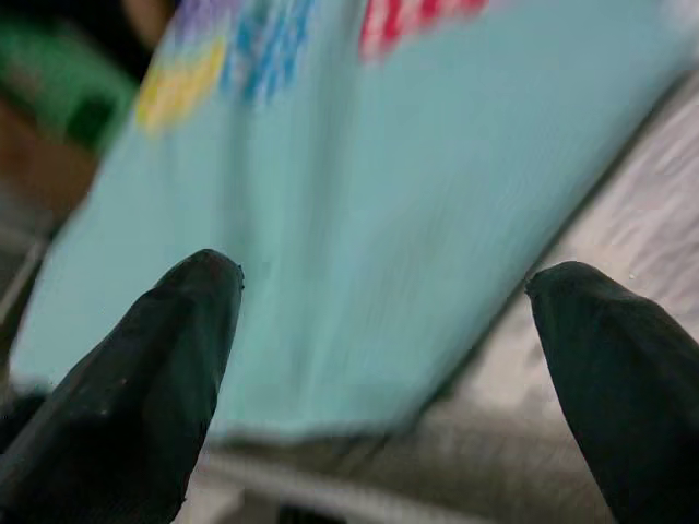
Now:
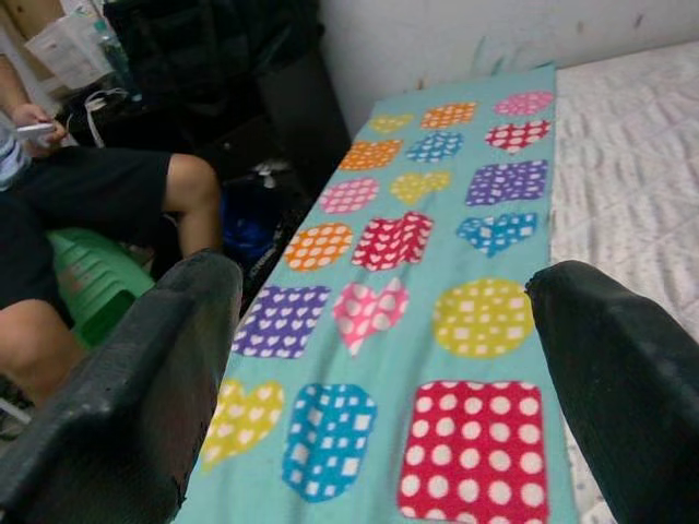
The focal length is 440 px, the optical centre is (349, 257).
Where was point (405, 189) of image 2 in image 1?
out of view
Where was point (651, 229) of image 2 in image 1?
out of view
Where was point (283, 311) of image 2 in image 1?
out of view
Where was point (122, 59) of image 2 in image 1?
out of view
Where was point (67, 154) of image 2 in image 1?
out of view
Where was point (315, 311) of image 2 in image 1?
out of view
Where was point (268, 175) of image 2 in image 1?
out of view
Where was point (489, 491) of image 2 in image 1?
out of view
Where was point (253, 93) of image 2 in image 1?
out of view
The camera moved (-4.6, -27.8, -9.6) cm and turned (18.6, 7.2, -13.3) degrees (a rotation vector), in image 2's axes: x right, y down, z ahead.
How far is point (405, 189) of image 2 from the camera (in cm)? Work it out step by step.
In image 1: out of view, so can't triangulate
Depth by eye ~ 87.4 cm
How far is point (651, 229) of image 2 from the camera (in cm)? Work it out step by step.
In image 1: out of view, so can't triangulate
Depth by eye ~ 59.4 cm
